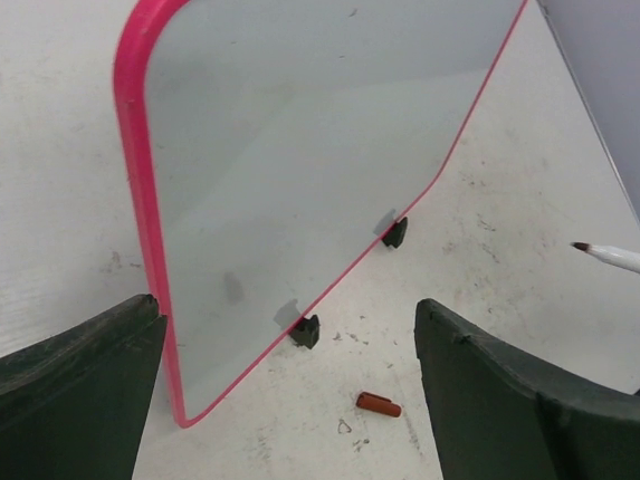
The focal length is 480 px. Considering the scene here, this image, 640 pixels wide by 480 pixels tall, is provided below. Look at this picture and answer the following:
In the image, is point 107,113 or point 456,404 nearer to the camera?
point 456,404

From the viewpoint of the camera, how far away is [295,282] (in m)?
0.320

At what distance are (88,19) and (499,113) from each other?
1.648 feet

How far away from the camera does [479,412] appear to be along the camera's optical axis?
0.305ft

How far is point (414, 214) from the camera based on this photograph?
50.9cm

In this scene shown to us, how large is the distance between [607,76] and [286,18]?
0.871 meters

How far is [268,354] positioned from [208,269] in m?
0.190

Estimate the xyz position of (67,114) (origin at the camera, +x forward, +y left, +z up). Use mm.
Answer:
(347, 185, 92)

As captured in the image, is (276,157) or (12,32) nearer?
(276,157)

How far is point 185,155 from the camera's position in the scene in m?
0.144

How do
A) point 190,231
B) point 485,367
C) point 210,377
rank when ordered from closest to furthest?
point 485,367 → point 190,231 → point 210,377

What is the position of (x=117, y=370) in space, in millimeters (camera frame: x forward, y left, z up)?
(110, 47, -30)

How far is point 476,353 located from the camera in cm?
9.7

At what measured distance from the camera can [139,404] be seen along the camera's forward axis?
0.124 m

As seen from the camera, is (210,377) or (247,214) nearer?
(247,214)

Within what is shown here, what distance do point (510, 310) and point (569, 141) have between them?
33.0 centimetres

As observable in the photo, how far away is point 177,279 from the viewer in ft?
0.602

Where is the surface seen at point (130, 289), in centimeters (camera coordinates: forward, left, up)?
(33.4, 13.3, -3.5)

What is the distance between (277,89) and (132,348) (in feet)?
0.318

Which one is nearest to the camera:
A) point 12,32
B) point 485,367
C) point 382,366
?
point 485,367

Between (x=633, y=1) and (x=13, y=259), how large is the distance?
3.052ft

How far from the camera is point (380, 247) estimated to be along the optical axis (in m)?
0.469

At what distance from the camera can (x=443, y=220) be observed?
53.0 cm
